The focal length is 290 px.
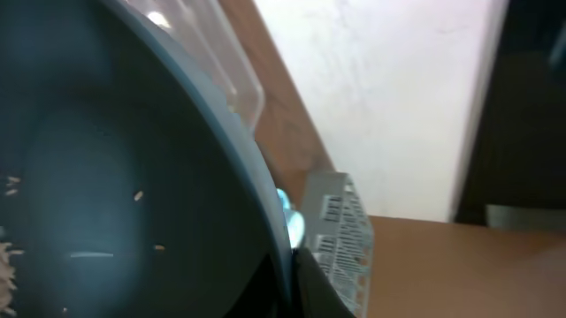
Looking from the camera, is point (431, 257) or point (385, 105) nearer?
point (385, 105)

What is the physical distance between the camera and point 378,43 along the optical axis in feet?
1.668

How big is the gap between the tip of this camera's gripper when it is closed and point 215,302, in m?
0.056

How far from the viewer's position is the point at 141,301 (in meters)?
0.139

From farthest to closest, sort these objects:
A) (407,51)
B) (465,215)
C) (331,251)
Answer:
(465,215)
(331,251)
(407,51)

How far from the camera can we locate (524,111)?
1.918 feet

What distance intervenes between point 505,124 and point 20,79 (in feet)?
2.561

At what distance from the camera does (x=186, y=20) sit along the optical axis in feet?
0.903

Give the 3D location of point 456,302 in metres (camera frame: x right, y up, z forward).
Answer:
(0.589, -0.491, 0.974)

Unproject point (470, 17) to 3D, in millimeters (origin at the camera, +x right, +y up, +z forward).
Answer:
(284, 218, 433)

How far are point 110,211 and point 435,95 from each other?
615mm

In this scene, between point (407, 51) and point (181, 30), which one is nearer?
point (181, 30)

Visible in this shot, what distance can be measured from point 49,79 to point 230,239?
0.100 m

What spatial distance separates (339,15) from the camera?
479mm

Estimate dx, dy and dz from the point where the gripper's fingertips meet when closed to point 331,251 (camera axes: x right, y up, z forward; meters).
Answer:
(0.100, -0.164, 0.523)

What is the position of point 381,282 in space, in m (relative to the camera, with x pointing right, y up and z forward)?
(0.368, -0.468, 1.090)

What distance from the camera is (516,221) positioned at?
105.6 centimetres

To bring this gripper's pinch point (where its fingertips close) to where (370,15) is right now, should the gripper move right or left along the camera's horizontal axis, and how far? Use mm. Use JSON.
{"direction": "right", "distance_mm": 140}

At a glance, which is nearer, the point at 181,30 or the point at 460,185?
the point at 181,30

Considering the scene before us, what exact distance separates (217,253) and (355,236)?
80.9cm

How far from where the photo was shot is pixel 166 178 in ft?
0.399

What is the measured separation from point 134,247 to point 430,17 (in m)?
0.506

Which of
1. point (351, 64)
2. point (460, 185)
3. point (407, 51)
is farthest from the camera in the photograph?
point (460, 185)

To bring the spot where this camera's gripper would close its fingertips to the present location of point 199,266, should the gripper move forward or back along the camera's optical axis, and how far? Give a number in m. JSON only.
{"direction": "forward", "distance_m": 0.032}

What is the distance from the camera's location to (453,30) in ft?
1.499

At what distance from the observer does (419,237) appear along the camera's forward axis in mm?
1139

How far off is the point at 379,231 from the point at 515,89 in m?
0.796
